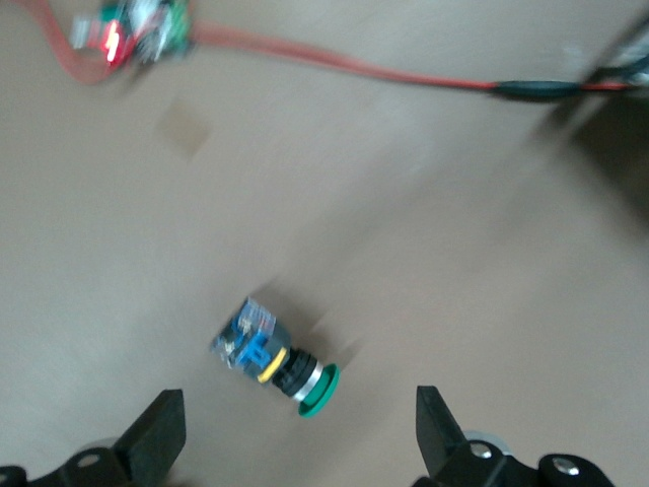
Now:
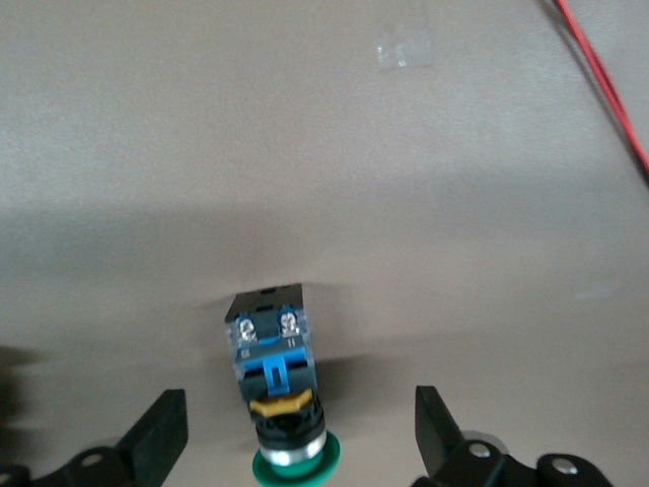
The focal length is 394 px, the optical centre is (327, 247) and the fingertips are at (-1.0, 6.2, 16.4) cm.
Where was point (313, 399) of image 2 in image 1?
[287, 352]
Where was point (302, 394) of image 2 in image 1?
[278, 354]
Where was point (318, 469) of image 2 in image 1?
[327, 386]
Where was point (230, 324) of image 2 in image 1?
[215, 349]
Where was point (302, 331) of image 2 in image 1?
[253, 322]
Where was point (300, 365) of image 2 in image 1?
[267, 339]
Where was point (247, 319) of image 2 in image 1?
[221, 339]
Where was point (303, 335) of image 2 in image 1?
[255, 324]
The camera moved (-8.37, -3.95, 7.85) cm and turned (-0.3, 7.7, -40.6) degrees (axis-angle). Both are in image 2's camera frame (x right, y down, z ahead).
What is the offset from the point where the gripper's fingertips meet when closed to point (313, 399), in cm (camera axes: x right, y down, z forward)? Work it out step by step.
Same point in image 1: (287, 352)
Lens distortion: small
With the camera's turn undone = (287, 352) rotated by (0.3, -7.7, 40.6) degrees = (176, 282)
Shift in x = 176 − 313 = -137 px
Pixels from centre = 176 − 327 = -151 px
Depth = (focal length × move right − pixels from centre × move ahead) / shift = (394 × (-8.37) − (-151) × 7.85) / (-137) = (-3297.78 − (-1185.35)) / (-137) = -2112.43 / (-137) = 15.4 cm
Right of the camera = (x − centre x) × depth / focal length = (313 − 327) × 15.4 / 394 = -0.5 cm
Down from the camera = (y − centre y) × depth / focal length = (399 − 247) × 15.4 / 394 = 5.9 cm
Offset = (right, down, depth) − fingertips = (-0.5, 5.9, 15.4) − (-1.0, 6.2, 16.4) = (0.5, -0.3, -1.0) cm
Between the fingers? yes
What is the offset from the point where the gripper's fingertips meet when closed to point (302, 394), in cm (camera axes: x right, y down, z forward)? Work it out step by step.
Same point in image 1: (278, 354)
Lens distortion: small
With the camera's turn undone = (278, 354) rotated by (0.3, -7.7, 40.6) degrees = (167, 278)
Shift in x = 167 − 302 = -135 px
Pixels from centre = 167 − 327 = -160 px
Depth = (focal length × move right − pixels from centre × move ahead) / shift = (394 × (-8.37) − (-160) × 7.85) / (-135) = (-3297.78 − (-1256)) / (-135) = -2041.78 / (-135) = 15.1 cm
Right of the camera = (x − centre x) × depth / focal length = (302 − 327) × 15.1 / 394 = -1.0 cm
Down from the camera = (y − centre y) × depth / focal length = (394 − 247) × 15.1 / 394 = 5.6 cm
Offset = (right, down, depth) − fingertips = (-1.0, 5.6, 15.1) − (-1.0, 6.2, 16.4) = (0.0, -0.6, -1.3) cm
Between the fingers? yes
